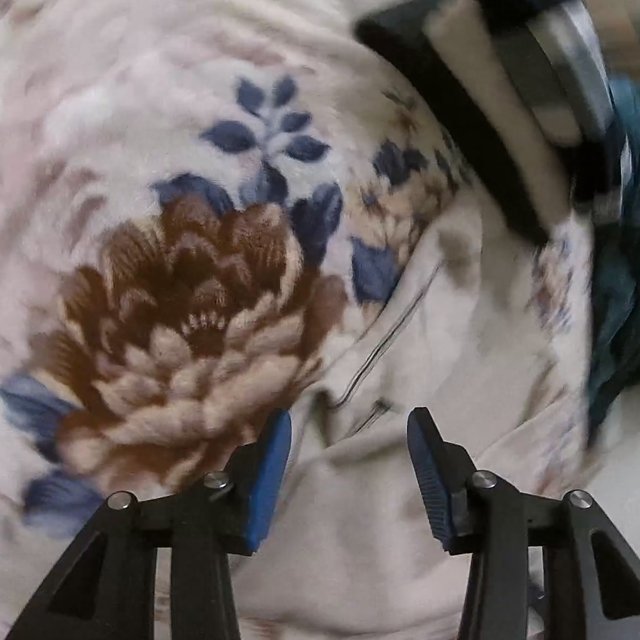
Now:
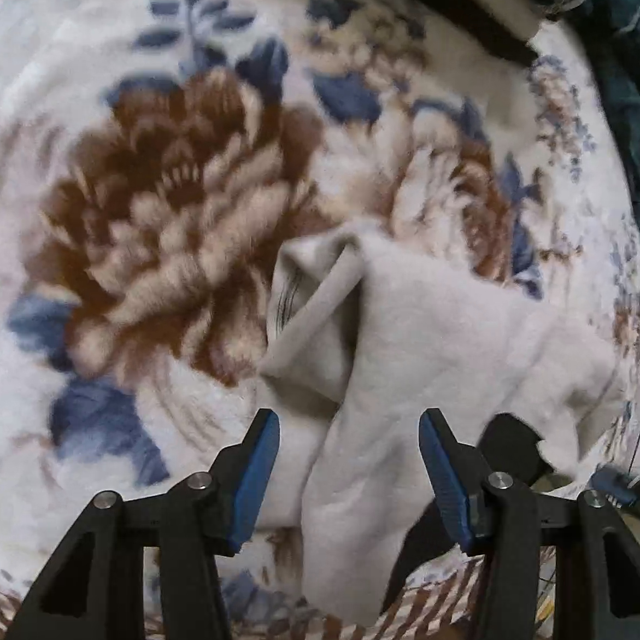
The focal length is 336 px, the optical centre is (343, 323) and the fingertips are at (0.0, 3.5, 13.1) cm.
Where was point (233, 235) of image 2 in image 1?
[238, 395]
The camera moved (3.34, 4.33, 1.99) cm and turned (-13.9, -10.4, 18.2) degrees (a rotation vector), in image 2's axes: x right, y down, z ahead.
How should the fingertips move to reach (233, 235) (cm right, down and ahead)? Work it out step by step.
In image 1: (238, 395)
Lens distortion: too large to triangulate
Depth by eye ≈ 13.7 cm
Right of the camera ≈ -4.8 cm
Down from the camera ≈ -3.8 cm
Offset = (right, down, depth) − fingertips = (-4.8, -3.8, 13.7) − (0.0, 3.5, 13.1) = (-4.8, -7.3, 0.6) cm
Between the fingers? no
